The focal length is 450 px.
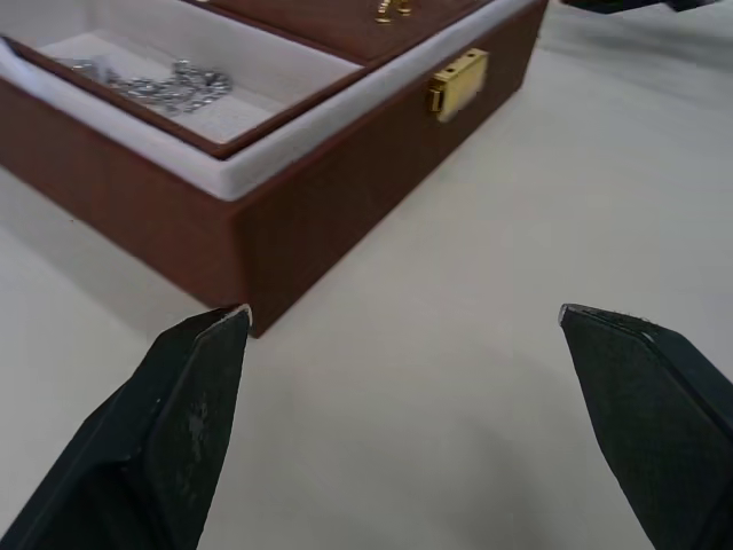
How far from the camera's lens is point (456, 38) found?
173 mm

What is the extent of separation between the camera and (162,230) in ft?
0.445

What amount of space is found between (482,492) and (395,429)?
0.028 m

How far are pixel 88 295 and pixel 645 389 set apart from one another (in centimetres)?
16.0

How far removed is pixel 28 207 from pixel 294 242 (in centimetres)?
12.3

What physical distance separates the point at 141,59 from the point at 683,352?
0.885ft

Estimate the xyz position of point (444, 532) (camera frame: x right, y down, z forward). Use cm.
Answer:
(1.8, 5.9, 10.3)

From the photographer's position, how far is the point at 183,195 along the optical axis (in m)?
0.117

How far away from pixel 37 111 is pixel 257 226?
0.092 meters

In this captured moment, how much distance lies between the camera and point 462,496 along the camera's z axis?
0.355 ft

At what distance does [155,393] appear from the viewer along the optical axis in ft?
0.200

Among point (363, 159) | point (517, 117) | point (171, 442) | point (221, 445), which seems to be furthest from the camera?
point (517, 117)

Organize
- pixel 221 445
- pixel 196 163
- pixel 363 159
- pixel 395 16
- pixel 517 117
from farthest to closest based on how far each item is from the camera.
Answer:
pixel 517 117, pixel 395 16, pixel 363 159, pixel 196 163, pixel 221 445

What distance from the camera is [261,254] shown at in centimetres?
12.6

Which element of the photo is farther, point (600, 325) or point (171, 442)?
point (600, 325)

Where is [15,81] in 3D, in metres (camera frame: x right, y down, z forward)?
(-0.114, -0.062, 0.144)

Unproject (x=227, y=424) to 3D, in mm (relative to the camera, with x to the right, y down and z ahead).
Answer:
(-26, 28, 83)

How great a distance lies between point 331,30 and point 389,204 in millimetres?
70

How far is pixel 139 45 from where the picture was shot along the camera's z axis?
238 mm

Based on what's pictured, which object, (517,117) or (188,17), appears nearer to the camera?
(188,17)

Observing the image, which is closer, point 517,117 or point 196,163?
point 196,163

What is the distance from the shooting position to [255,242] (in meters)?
0.122

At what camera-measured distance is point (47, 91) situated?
0.448ft
